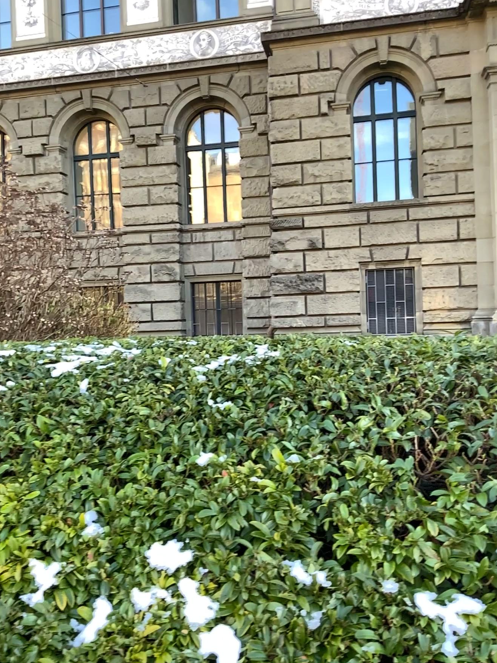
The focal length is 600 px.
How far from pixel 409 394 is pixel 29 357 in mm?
1927

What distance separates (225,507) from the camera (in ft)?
6.62

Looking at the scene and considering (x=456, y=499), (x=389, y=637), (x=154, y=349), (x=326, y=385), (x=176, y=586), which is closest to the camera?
(x=389, y=637)

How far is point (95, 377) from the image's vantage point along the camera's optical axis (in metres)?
2.80

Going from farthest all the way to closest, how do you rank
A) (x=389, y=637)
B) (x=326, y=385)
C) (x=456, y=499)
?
(x=326, y=385) → (x=456, y=499) → (x=389, y=637)

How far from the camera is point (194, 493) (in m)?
2.08

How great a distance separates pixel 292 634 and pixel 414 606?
0.34m

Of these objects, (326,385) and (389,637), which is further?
(326,385)

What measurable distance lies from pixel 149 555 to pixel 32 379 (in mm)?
1256

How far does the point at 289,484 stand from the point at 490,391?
96cm

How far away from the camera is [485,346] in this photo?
2.89 meters

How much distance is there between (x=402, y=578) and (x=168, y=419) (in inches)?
44.7

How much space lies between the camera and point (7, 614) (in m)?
1.78

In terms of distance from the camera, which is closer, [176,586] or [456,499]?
[176,586]

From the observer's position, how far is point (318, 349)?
10.4ft

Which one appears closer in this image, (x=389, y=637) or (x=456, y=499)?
(x=389, y=637)

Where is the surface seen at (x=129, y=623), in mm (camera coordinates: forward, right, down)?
(1713, -338, 825)

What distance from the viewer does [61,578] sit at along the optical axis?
6.12 ft

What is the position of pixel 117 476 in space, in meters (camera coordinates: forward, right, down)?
(2.18, -0.47, 0.52)

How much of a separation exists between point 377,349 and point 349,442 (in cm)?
95

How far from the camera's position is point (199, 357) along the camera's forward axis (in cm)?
304

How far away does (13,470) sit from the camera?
2249mm

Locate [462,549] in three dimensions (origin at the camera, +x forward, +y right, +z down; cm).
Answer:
(177, 63, 64)
